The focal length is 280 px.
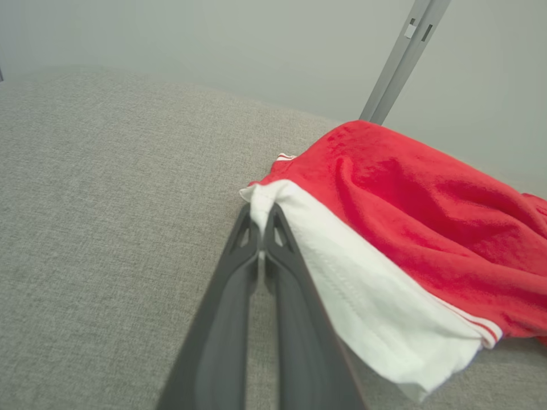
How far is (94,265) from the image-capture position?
0.153m

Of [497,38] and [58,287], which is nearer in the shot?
[58,287]

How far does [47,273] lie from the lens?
0.467ft

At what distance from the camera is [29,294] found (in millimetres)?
133

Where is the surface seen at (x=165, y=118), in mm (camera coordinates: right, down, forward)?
(-112, -90, 279)

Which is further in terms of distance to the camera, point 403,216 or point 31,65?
point 31,65

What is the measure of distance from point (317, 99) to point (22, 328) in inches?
28.05

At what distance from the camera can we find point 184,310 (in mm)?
151

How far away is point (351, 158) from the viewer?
0.240 meters

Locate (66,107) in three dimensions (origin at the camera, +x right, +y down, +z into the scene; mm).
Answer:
(-206, -97, 255)

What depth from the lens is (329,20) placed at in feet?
1.955

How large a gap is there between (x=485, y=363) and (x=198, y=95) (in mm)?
372

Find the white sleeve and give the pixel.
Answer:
(262,208)

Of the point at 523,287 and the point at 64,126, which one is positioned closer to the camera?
the point at 523,287

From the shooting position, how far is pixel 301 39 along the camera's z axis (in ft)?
2.029

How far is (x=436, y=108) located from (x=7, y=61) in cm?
111.7

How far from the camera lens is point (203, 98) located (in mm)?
345

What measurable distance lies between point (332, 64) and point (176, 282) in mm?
654
